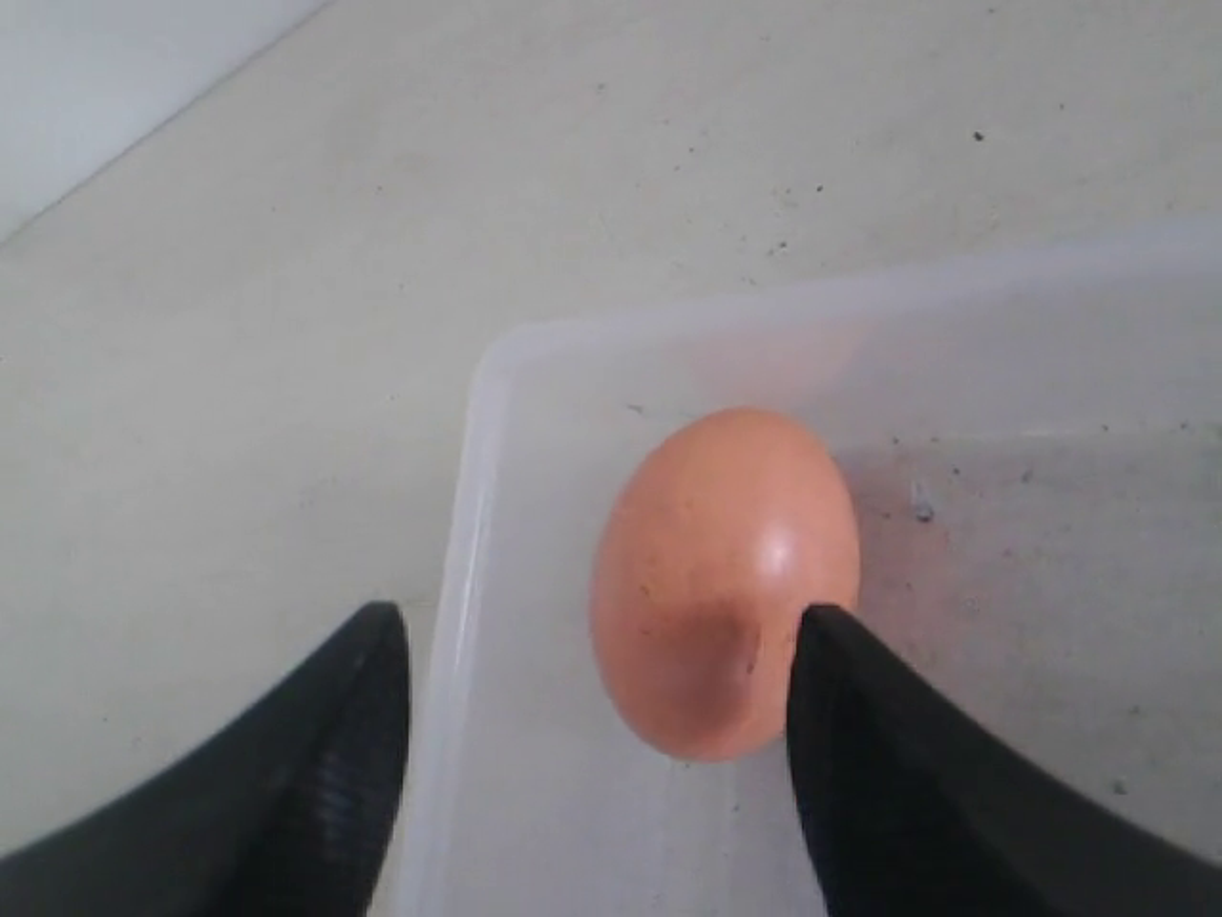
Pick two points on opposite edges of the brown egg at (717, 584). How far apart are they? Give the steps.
True span ≈ 5.3 cm
Edges: (632, 728), (808, 431)
Apparent span = √((808 - 632)² + (728 - 431)²) = 345 px
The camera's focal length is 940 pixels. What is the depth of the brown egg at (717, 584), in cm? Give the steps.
Distance = focal length × true span / apparent span = 940 × 5.3 / 345 = 14.4 cm
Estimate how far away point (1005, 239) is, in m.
0.169
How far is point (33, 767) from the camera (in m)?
0.374
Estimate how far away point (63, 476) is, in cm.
41.9
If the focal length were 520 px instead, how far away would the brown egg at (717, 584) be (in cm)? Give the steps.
Distance = focal length × true span / apparent span = 520 × 5.3 / 345 = 8.0 cm
